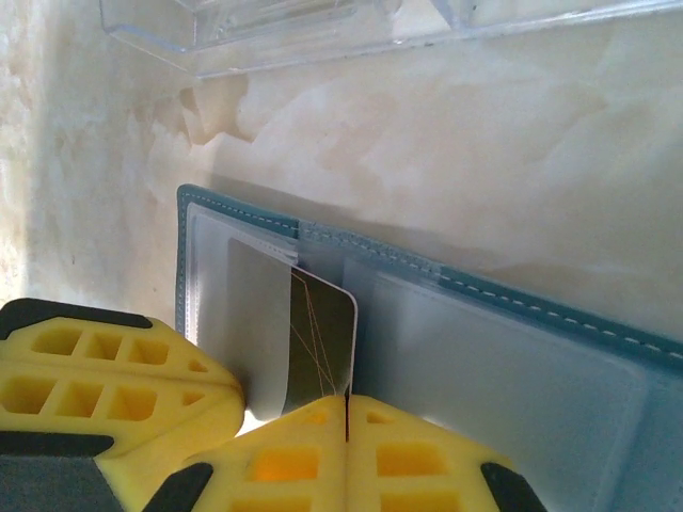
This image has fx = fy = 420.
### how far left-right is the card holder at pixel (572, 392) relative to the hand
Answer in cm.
4.2 to the right

